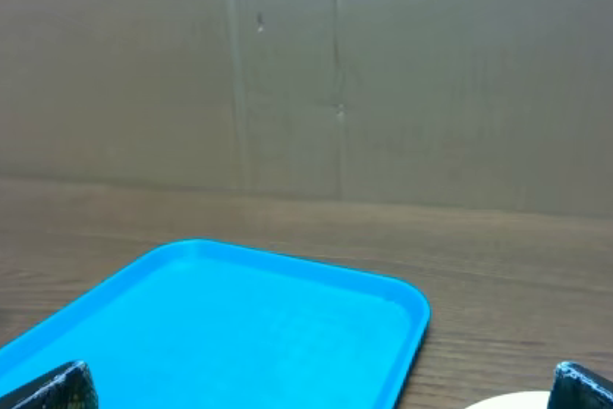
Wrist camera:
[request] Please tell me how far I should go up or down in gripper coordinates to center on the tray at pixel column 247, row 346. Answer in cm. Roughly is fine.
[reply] Down 18 cm.
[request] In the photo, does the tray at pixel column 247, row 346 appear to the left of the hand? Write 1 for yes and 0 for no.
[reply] 1
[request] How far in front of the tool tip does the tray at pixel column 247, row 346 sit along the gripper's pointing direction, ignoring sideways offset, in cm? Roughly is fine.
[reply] 23 cm.
